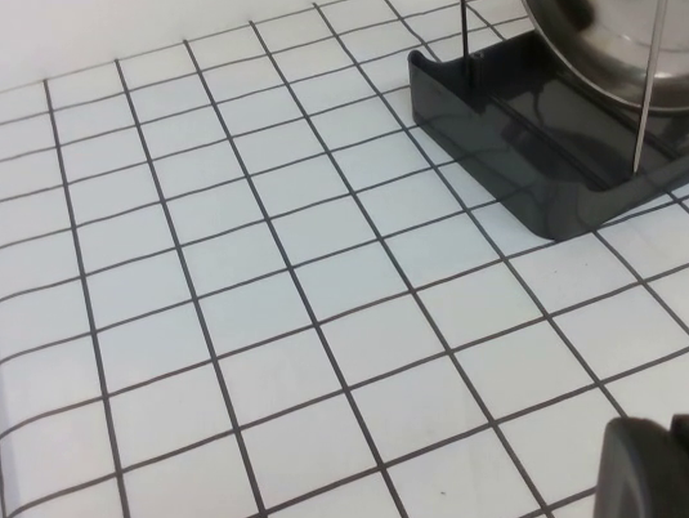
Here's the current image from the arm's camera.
distance camera the point at (14,59)
(in inches) Tell me briefly.
Answer: It's roughly 20.1 in from the lens.
distance camera the point at (259,1)
(in inches) Tell me briefly.
Answer: It's roughly 21.6 in from the lens.
distance camera the point at (590,400)
(in inches) Tell me briefly.
Answer: It's roughly 12.3 in from the lens.
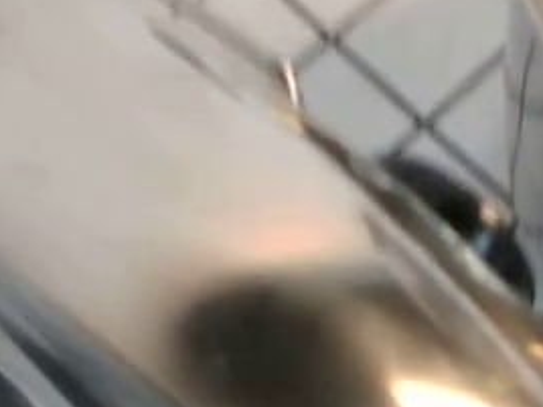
distance camera the point at (375,94)
(in inches) Tell me briefly.
Answer: It's roughly 15.1 in from the lens.
distance camera the point at (471,165)
(in inches) Tell me briefly.
Answer: It's roughly 14.5 in from the lens.
distance camera the point at (157,1)
(in inches) Tell me briefly.
Answer: It's roughly 15.8 in from the lens.
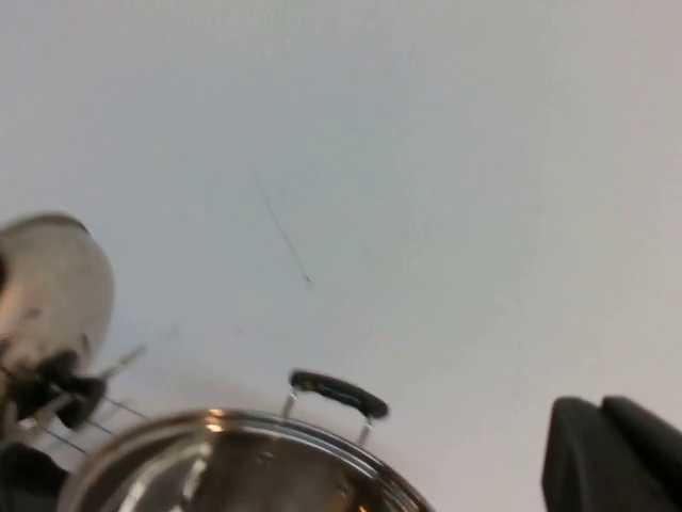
distance camera the point at (488,165)
(in inches) Tell me briefly.
Answer: It's roughly 20.9 in from the lens.
distance camera the point at (464,251)
(in inches) Tell me briefly.
Answer: It's roughly 21.8 in from the lens.
distance camera the point at (606,53)
(in inches) Tell me briefly.
Answer: It's roughly 19.2 in from the lens.
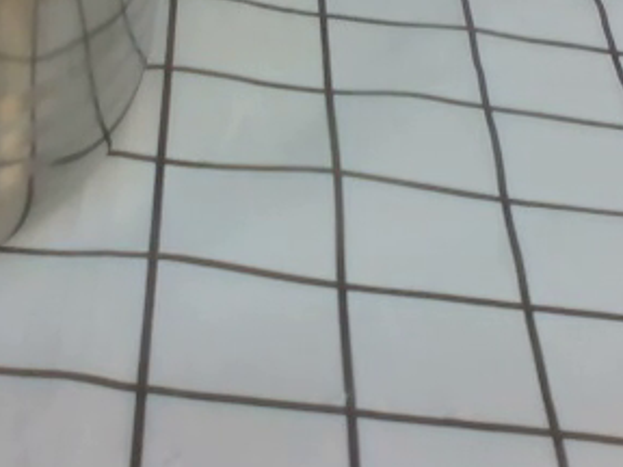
distance camera the point at (481,48)
(in inches) Tell me briefly.
Answer: It's roughly 16.4 in from the lens.
distance camera the point at (470,122)
(in inches) Tell me briefly.
Answer: It's roughly 15.3 in from the lens.
distance camera the point at (258,331)
(in inches) Tell me briefly.
Answer: It's roughly 12.3 in from the lens.
